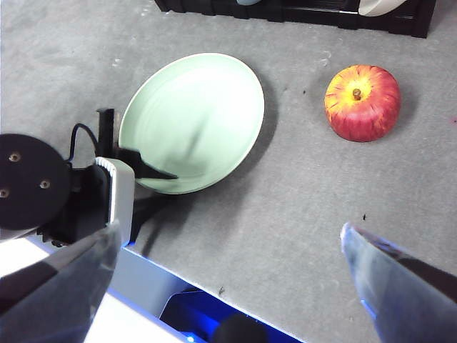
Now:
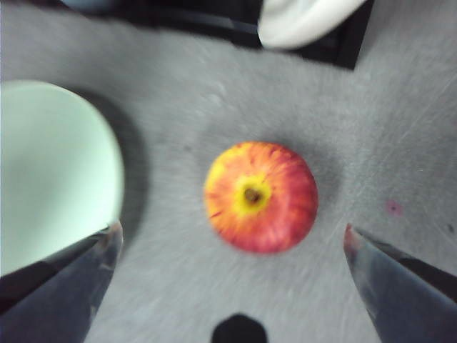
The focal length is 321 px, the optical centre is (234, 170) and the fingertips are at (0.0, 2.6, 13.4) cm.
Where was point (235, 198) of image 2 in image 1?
[346, 94]
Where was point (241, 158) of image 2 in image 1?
[351, 72]
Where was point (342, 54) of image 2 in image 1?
[417, 24]
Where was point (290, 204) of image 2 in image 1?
[384, 92]
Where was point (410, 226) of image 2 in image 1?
out of view
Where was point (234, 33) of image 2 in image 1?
[340, 17]
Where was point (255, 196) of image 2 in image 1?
[360, 92]
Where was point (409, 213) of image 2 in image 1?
out of view
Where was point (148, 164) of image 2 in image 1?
[277, 103]
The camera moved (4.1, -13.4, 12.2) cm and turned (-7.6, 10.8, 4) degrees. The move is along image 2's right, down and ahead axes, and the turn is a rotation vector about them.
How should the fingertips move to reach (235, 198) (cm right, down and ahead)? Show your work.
Same point in image 1: (346, 94)
Lens distortion: small
With the camera's turn undone = (346, 94) rotated by (7.6, -10.8, -4) degrees = (278, 46)
Shift in y = 46 - 198 = -152 px
Pixels from centre = 46 - 170 = -124 px
Depth = (focal length * move down - pixels from centre * move ahead) / shift = (321 * (-13.4) - (-124) * 12.2) / (-152) = (-4301.4 - (-1512.8)) / (-152) = -2788.6 / (-152) = 18.3 cm
Right of the camera = (x - centre x) * depth / focal length = (235 - 234) * 18.3 / 321 = 0.1 cm
Down from the camera = (y - centre y) * depth / focal length = (198 - 170) * 18.3 / 321 = 1.6 cm
From the fingertips = (right, down, depth) - fingertips = (0.1, 1.6, 18.3) - (0.0, 2.6, 13.4) = (0.1, -1.0, 4.9) cm
Between the fingers? no
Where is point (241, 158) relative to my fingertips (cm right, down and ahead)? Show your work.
Same point in image 1: (351, 72)
Lens distortion: small
With the camera's turn undone = (351, 72) rotated by (7.6, -10.8, -4) degrees = (282, 23)
Shift in y = 23 - 158 = -135 px
Pixels from centre = 23 - 170 = -147 px
Depth = (focal length * move down - pixels from centre * move ahead) / shift = (321 * (-13.4) - (-147) * 12.2) / (-135) = (-4301.4 - (-1793.4)) / (-135) = -2508 / (-135) = 18.6 cm
Right of the camera = (x - centre x) * depth / focal length = (241 - 234) * 18.6 / 321 = 0.4 cm
Down from the camera = (y - centre y) * depth / focal length = (158 - 170) * 18.6 / 321 = -0.7 cm
From the fingertips = (right, down, depth) - fingertips = (0.4, -0.7, 18.6) - (0.0, 2.6, 13.4) = (0.4, -3.3, 5.2) cm
Between the fingers? no
